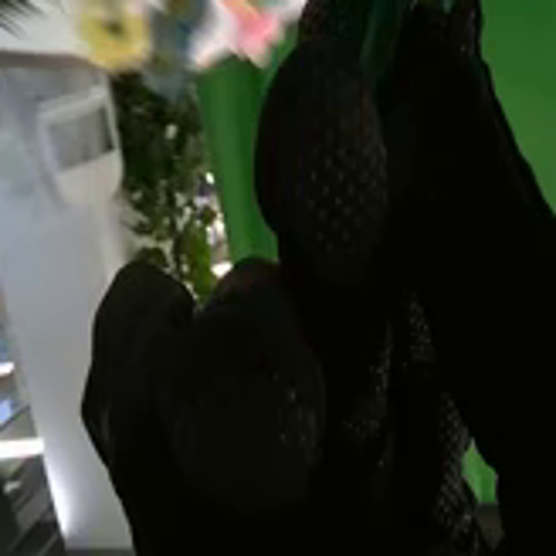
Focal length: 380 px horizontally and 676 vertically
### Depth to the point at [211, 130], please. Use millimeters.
Approximately 1456 mm.

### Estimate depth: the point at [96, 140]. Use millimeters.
Close to 2610 mm.

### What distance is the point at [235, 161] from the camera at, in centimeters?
Looks like 145.2 cm.

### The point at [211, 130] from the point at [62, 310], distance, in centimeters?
I'd say 200.2 cm.

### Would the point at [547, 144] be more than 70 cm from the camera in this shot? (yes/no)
yes

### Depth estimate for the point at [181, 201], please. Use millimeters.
Around 2761 mm.

